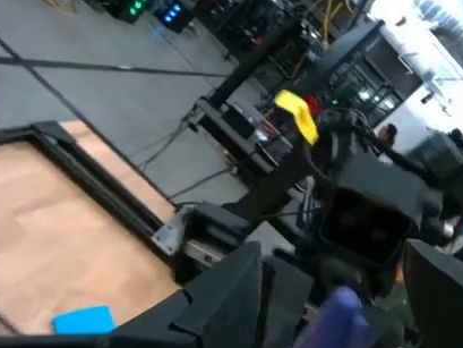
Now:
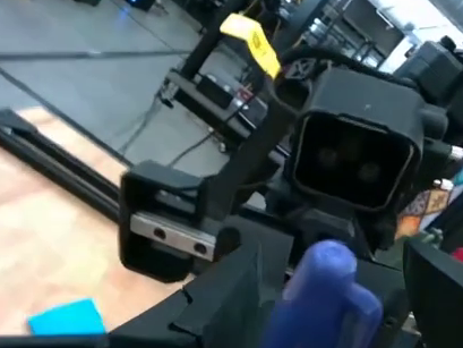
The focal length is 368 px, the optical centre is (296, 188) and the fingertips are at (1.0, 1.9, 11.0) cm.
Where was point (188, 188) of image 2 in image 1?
[236, 227]
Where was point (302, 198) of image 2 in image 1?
[323, 247]
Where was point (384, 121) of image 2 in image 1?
[394, 200]
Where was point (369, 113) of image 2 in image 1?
[384, 193]
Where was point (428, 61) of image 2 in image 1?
[437, 151]
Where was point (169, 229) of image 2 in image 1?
[214, 256]
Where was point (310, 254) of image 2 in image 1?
[329, 298]
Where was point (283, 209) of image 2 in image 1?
[308, 253]
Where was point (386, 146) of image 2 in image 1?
[393, 219]
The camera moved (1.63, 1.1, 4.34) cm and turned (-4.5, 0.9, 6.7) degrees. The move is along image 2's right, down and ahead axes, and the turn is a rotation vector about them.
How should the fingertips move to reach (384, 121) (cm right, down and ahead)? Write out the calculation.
In image 1: (394, 200)
Lens distortion: small
Without the rotation = (394, 200) rotated by (4.5, -0.9, -6.7) degrees = (387, 160)
Disparity in y = 160 - 121 = 39 px
Pixels from centre = 160 - 188 = -28 px
Depth = (focal length × move down - pixels from centre × move ahead) / disparity = (368 × 1.1 - (-28) × 4.34) / 39 = (404.8 - (-121.52)) / 39 = 526.32 / 39 = 13.5 cm
Right of the camera = (x - centre x) × depth / focal length = (384 - 296) × 13.5 / 368 = 3.2 cm
Down from the camera = (y - centre y) × depth / focal length = (121 - 188) × 13.5 / 368 = -2.5 cm
Offset = (right, down, depth) - fingertips = (3.2, -2.5, 13.5) - (1.0, 1.9, 11.0) = (2.2, -4.4, 2.5) cm
If I closed now, would that point be between the fingertips? no
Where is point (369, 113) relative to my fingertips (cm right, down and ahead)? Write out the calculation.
In image 1: (384, 193)
Lens distortion: small
Without the rotation = (384, 193) rotated by (4.5, -0.9, -6.7) degrees = (376, 154)
Disparity in y = 154 - 113 = 41 px
Pixels from centre = 154 - 188 = -34 px
Depth = (focal length × move down - pixels from centre × move ahead) / disparity = (368 × 1.1 - (-34) × 4.34) / 41 = (404.8 - (-147.56)) / 41 = 552.36 / 41 = 13.5 cm
Right of the camera = (x - centre x) × depth / focal length = (369 - 296) × 13.5 / 368 = 2.7 cm
Down from the camera = (y - centre y) × depth / focal length = (113 - 188) × 13.5 / 368 = -2.8 cm
Offset = (right, down, depth) - fingertips = (2.7, -2.8, 13.5) - (1.0, 1.9, 11.0) = (1.7, -4.7, 2.5) cm
If I closed now, would that point be between the fingertips? no
